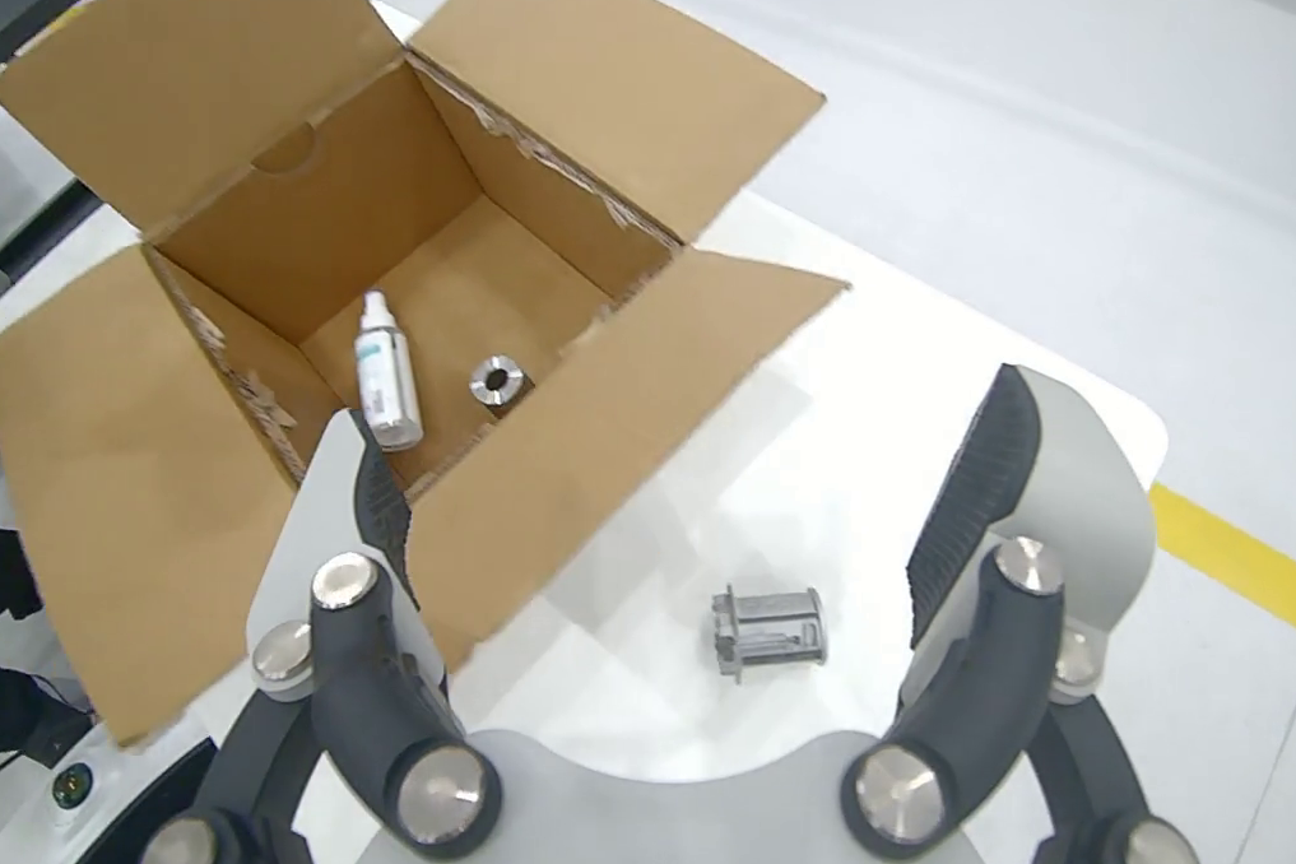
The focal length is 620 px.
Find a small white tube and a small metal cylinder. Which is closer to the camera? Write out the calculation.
Small white tube: pixel (388, 388), depth ≈ 46.3 cm
Small metal cylinder: pixel (755, 630), depth ≈ 37.3 cm
Comparison: 37.3 < 46.3
Closer: small metal cylinder
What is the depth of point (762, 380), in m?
0.482
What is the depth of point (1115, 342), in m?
1.084
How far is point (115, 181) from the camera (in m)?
0.386
